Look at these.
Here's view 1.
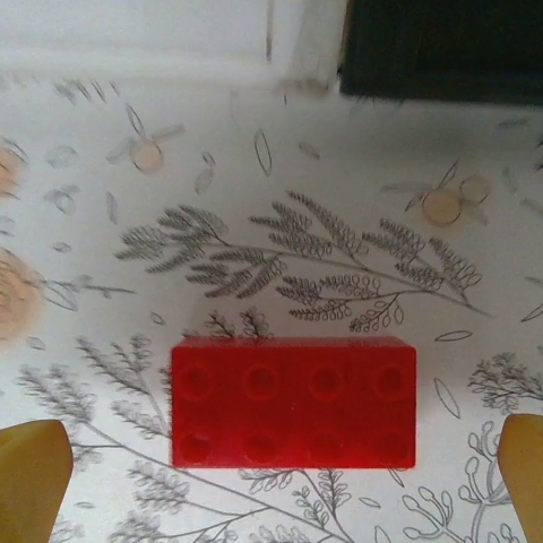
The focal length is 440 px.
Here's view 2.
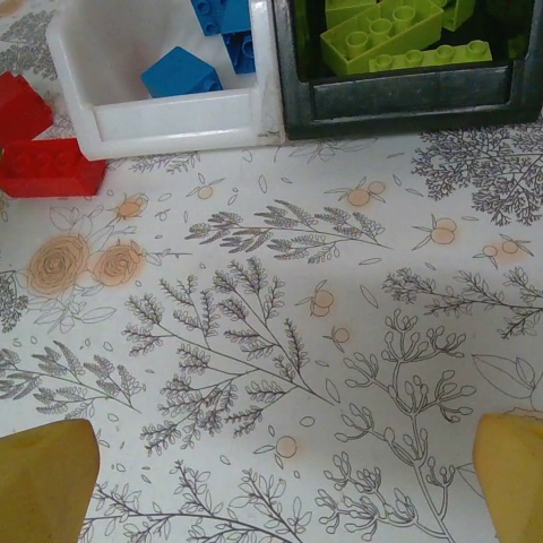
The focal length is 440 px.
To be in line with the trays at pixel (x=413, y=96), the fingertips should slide 0.06 m to the right.
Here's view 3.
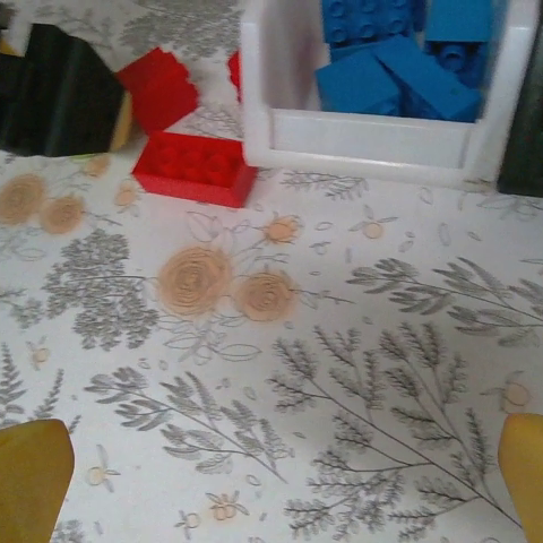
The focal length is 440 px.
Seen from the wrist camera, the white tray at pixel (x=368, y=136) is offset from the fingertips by 0.04 m to the right.
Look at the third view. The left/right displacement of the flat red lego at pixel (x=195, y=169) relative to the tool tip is 0.05 m to the left.
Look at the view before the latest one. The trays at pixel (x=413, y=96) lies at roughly 0.21 m from the camera.
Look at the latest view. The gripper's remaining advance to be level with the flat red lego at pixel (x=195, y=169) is 0.17 m.
